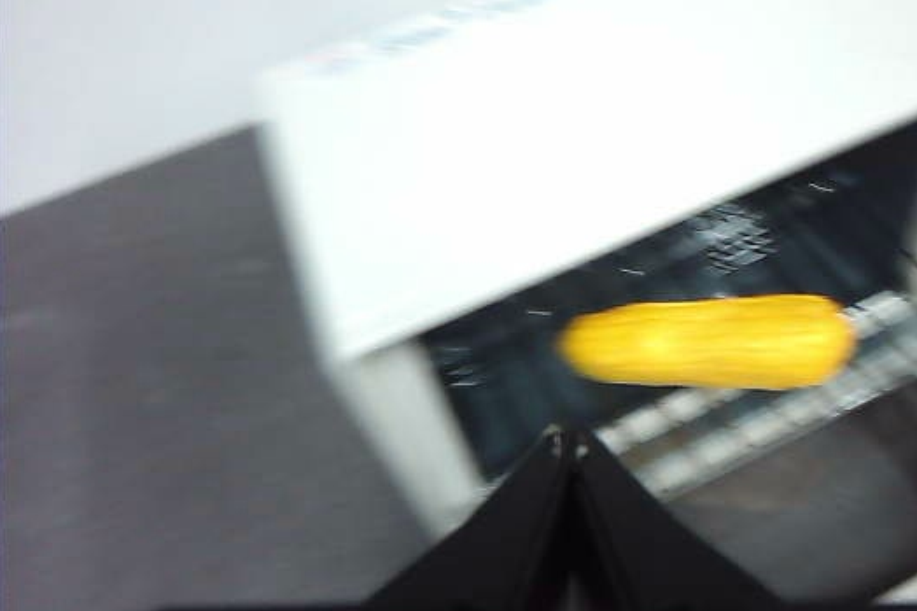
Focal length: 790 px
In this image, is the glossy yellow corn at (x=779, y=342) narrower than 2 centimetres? no
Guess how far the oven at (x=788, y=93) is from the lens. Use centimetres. 32.9 centimetres
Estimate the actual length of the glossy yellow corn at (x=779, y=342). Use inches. 5.3 inches
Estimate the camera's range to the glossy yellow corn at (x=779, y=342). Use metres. 0.345 metres
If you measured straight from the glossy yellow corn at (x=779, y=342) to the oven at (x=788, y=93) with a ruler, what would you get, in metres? 0.105 metres
